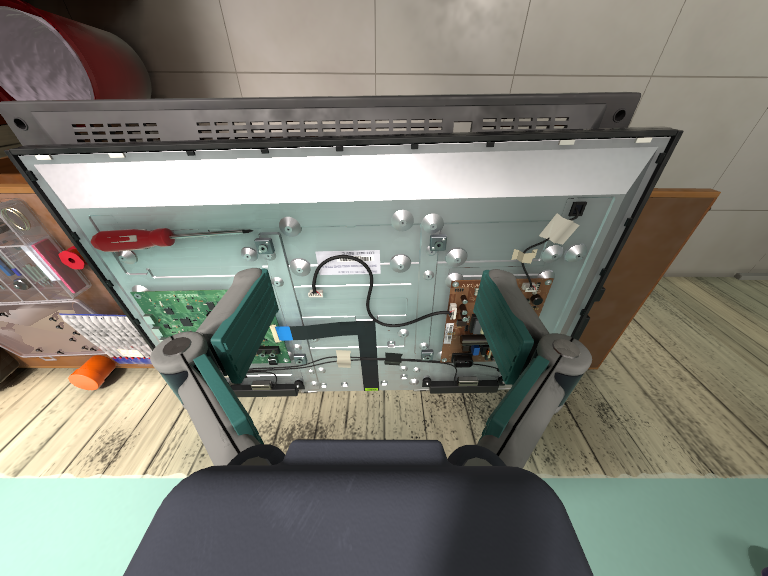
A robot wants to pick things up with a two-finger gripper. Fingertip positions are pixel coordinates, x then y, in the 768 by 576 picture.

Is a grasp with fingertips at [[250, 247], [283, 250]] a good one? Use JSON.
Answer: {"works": true}

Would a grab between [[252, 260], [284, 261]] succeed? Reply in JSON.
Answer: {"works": false, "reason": "slips"}

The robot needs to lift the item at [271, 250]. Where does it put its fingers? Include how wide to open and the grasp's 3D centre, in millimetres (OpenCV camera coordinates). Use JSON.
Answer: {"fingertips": [[250, 249], [283, 248]], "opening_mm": 42, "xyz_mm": [-147, -49, 359]}

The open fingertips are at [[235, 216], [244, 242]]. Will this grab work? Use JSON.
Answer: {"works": false, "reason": "off_balance"}

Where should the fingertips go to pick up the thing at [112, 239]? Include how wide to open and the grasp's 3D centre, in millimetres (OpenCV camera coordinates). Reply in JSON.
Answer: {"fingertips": [[147, 208], [171, 257]], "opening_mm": 64, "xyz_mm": [-269, -64, 344]}

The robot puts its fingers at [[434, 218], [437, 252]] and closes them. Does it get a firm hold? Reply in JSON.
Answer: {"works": false, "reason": "slips"}

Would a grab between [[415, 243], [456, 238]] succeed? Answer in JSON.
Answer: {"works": true}

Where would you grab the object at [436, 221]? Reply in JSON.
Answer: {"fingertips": [[417, 239], [454, 233]]}

